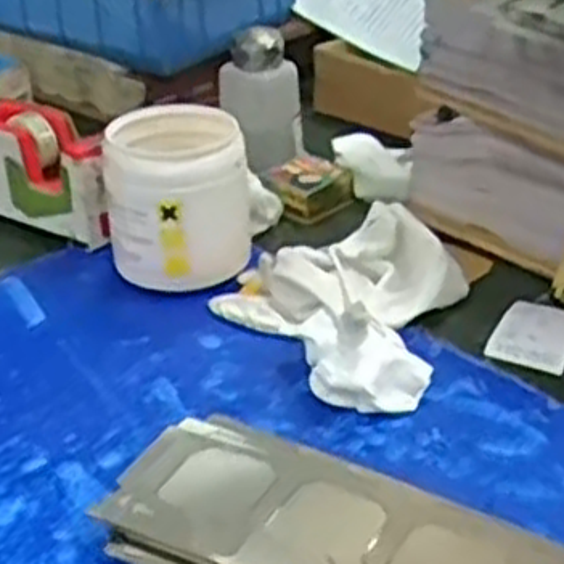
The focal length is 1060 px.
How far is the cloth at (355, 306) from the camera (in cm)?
69.3
